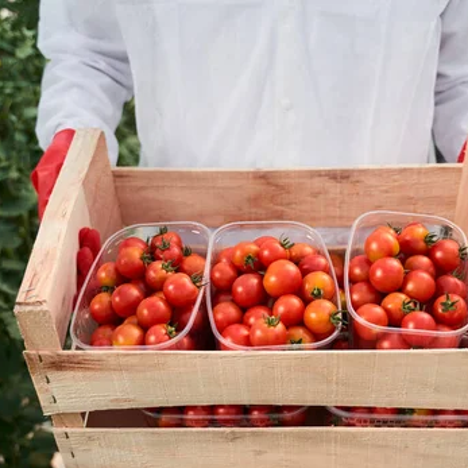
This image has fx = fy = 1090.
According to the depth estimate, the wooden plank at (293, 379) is 0.975m from the camera.
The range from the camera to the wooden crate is 0.969m.
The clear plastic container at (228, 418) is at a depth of 1.025m.
